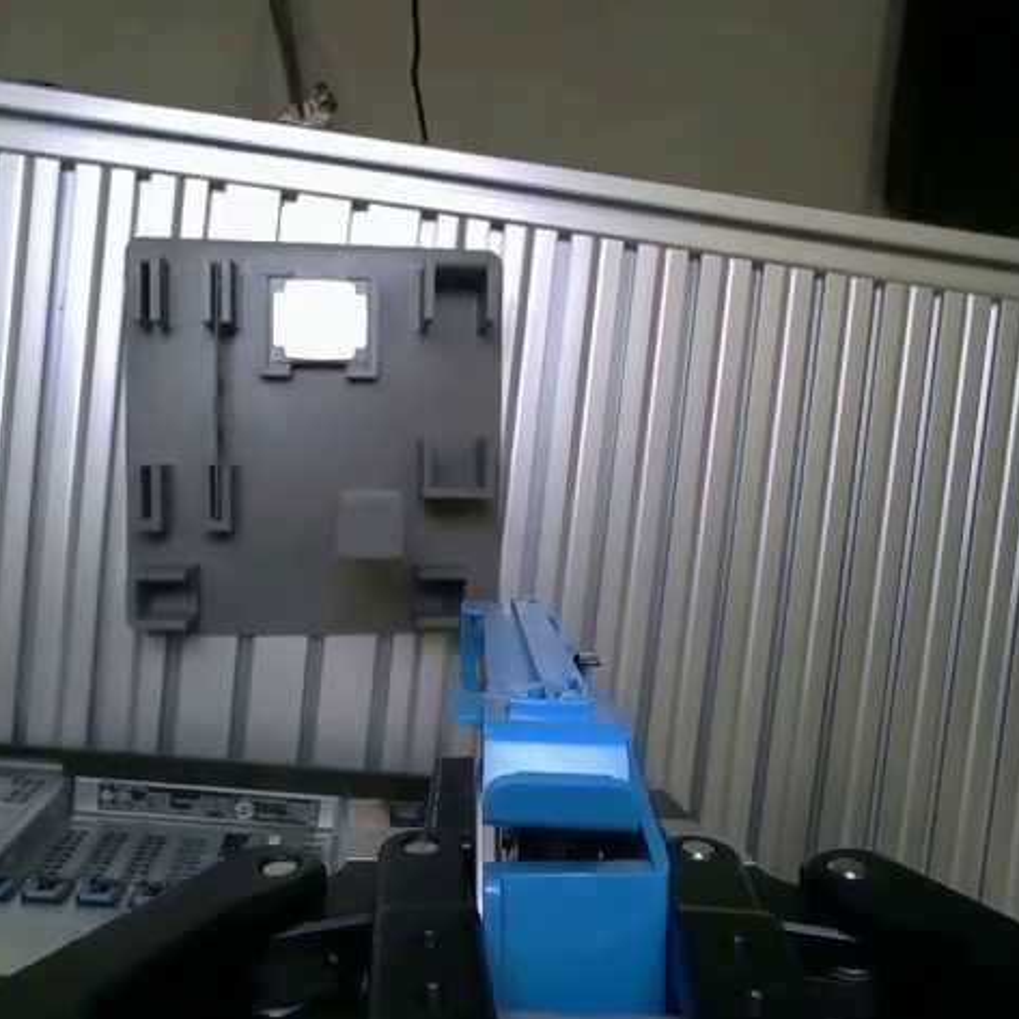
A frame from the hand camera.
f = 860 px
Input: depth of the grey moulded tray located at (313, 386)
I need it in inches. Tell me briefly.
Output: The grey moulded tray located at (313, 386) has a depth from the camera of 18.6 inches.
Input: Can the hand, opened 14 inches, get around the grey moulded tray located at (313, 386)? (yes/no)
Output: Yes.
